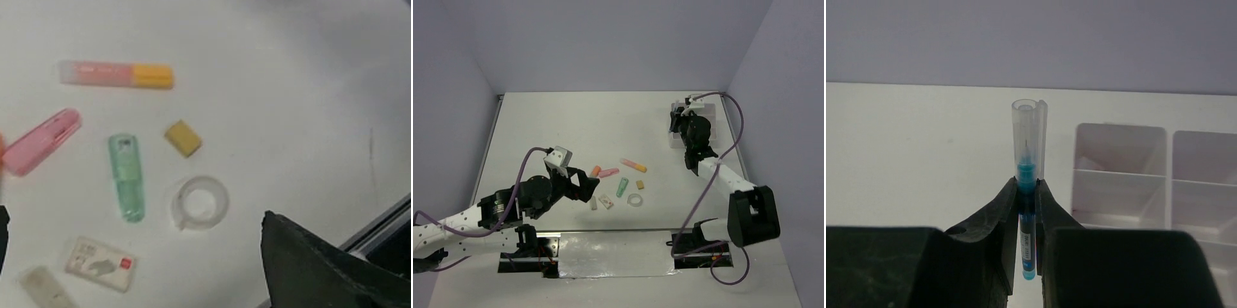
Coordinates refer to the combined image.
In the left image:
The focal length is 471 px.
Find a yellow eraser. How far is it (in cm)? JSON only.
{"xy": [184, 137], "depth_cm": 46.7}
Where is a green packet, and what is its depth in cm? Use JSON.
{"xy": [125, 177], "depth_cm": 43.3}
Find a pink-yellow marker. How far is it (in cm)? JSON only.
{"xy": [116, 74], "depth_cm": 47.3}
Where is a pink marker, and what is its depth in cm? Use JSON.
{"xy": [42, 141], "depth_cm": 42.4}
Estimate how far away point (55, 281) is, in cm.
38.8
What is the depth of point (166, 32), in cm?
52.6
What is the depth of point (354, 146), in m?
0.538
